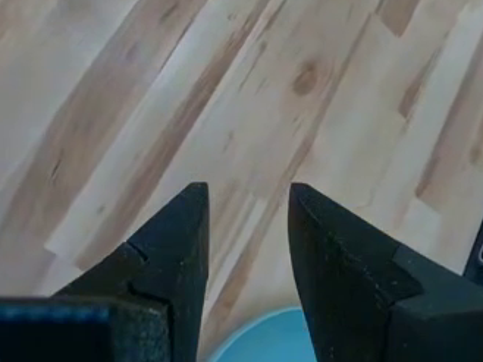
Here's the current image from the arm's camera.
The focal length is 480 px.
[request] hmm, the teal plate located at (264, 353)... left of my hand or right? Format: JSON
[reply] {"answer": "right"}
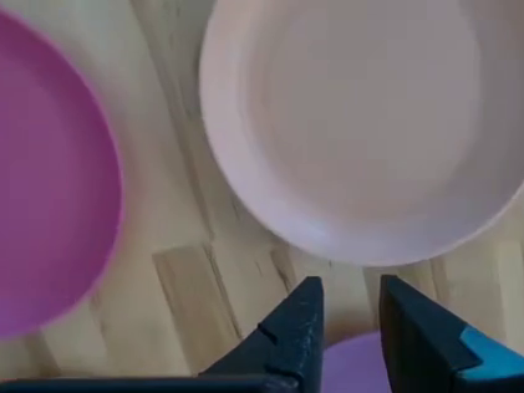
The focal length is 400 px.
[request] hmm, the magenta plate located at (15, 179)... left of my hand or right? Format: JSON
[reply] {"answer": "left"}
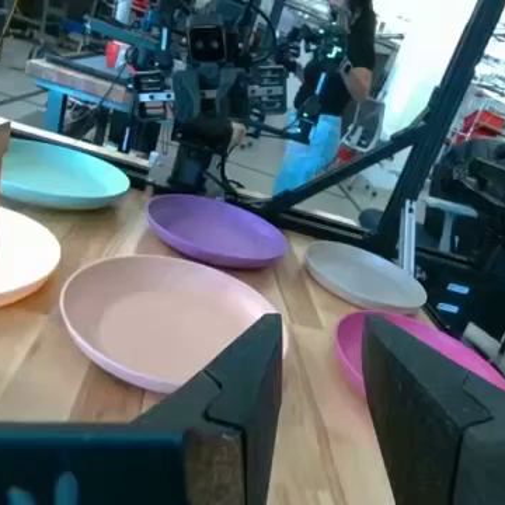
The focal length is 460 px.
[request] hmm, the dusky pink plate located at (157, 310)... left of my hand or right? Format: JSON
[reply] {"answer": "left"}
